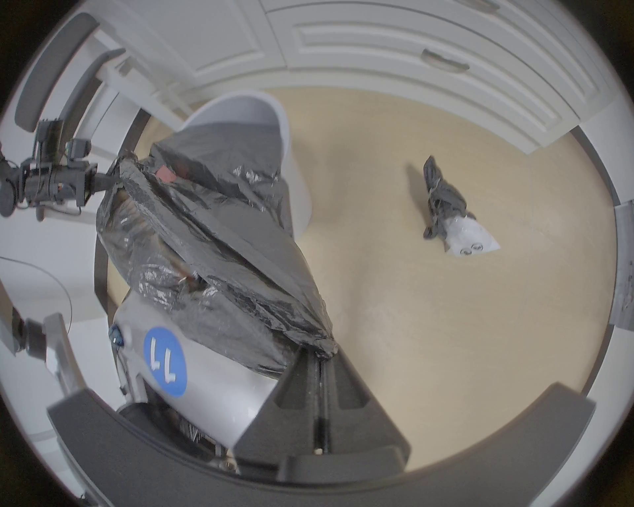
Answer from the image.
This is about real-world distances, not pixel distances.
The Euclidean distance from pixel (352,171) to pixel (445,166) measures 9.4 in.
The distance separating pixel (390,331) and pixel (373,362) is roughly 3.5 in.
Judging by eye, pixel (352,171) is 14.8 in from the camera.
